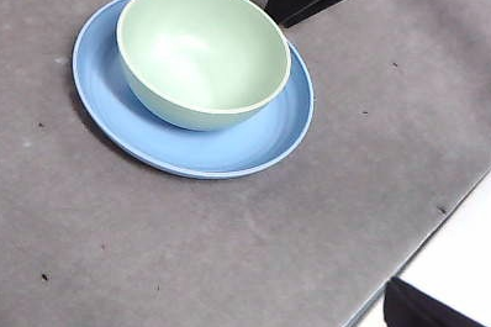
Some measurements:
Considering only the image's vertical axis, to reach the green bowl seen at column 204, row 53, which way does the blue plate seen at column 239, row 149 need to move?
Up
If the robot's other arm moved the blue plate seen at column 239, row 149 into line with this gripper, toward which side of the image would it move it?
Left
Is the hand placed to the left of the green bowl seen at column 204, row 53? Answer yes or no.
Yes
